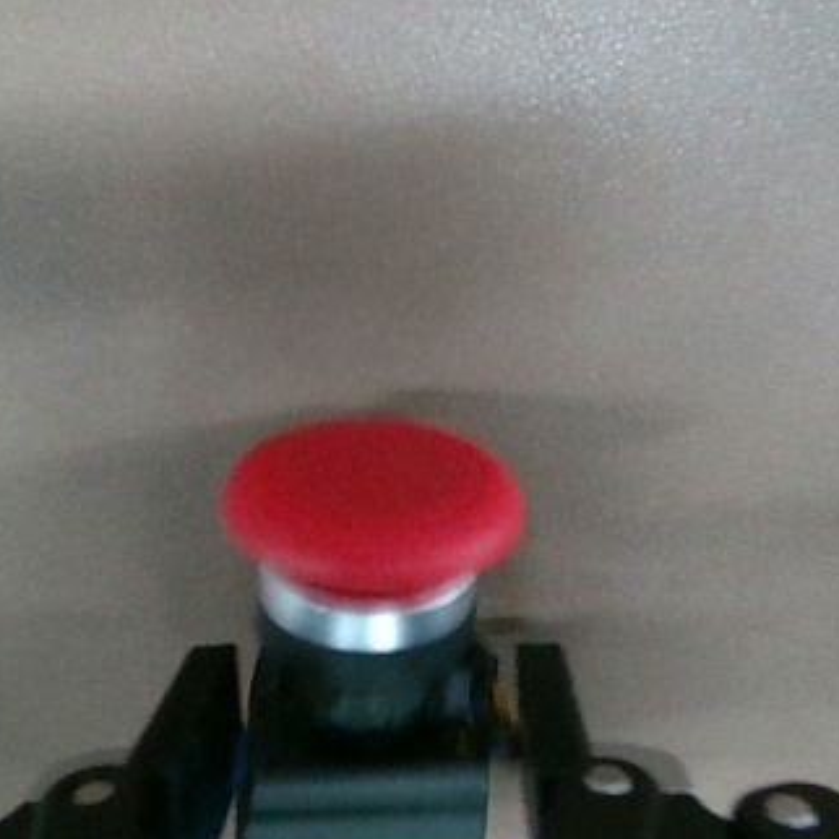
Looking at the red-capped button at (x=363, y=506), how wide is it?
3.8 cm

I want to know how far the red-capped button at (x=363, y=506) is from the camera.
12.3 cm

